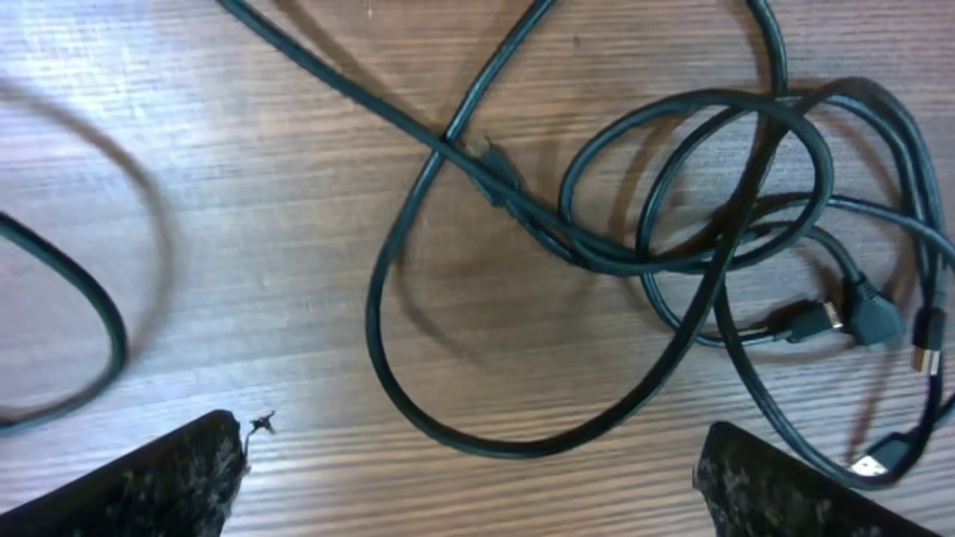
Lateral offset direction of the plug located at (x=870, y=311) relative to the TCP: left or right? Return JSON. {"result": "right"}
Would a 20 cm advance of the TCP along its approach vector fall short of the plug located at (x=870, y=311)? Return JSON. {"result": false}
